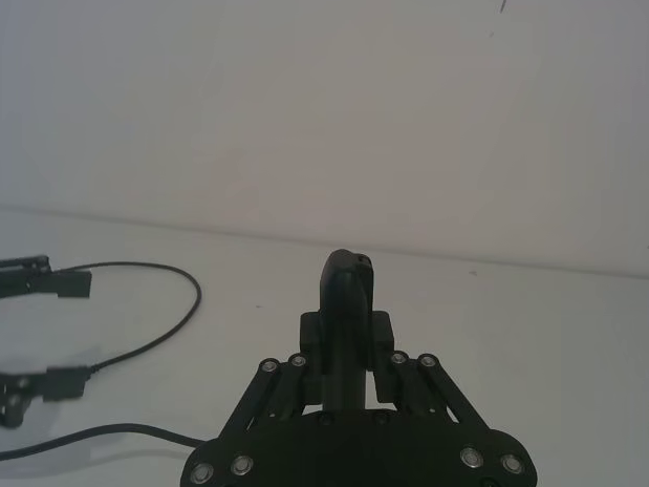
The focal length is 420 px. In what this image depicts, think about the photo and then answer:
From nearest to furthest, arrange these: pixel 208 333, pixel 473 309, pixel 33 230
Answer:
pixel 208 333 → pixel 473 309 → pixel 33 230

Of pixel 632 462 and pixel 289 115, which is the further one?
pixel 289 115

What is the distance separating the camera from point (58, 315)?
433 millimetres

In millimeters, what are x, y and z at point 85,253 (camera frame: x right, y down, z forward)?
(-325, 14, 561)

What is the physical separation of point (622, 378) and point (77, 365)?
48.3 centimetres

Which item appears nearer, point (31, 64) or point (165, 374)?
point (165, 374)

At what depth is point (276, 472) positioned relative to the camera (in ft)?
0.316

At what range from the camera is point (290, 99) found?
53.4 cm

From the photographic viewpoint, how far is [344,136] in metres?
0.541

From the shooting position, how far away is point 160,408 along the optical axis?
32.6 centimetres

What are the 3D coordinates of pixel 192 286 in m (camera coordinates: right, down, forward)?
(-0.156, 0.050, 0.490)

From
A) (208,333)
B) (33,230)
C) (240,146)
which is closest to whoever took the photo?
(208,333)

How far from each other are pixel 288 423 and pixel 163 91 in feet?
1.840

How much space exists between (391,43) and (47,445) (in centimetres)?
50.8

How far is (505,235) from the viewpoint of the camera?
1.805 ft

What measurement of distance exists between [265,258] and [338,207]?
0.124 meters

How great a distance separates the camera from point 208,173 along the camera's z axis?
60.1 centimetres

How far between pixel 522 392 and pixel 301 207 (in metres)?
0.364

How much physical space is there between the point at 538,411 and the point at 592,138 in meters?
0.337

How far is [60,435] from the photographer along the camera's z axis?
0.302 metres

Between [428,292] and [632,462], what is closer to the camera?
[632,462]

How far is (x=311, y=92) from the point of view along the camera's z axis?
0.526 metres

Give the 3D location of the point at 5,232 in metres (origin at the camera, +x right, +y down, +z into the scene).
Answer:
(-0.477, -0.017, 0.615)
